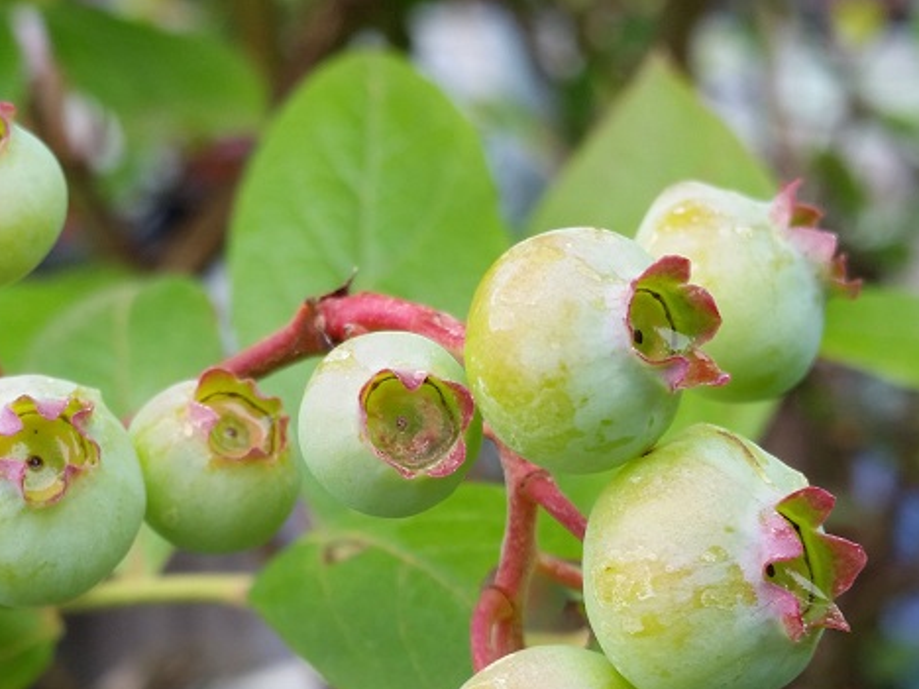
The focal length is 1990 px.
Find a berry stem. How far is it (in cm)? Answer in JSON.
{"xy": [342, 326], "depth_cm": 9.7}
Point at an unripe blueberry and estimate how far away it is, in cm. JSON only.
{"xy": [711, 570], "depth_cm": 8.4}
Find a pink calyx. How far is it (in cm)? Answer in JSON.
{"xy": [804, 564], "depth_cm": 8.5}
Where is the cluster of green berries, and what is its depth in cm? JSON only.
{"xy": [379, 438], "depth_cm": 9.0}
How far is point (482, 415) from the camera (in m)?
0.090
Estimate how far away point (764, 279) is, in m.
0.099
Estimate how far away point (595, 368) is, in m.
0.085
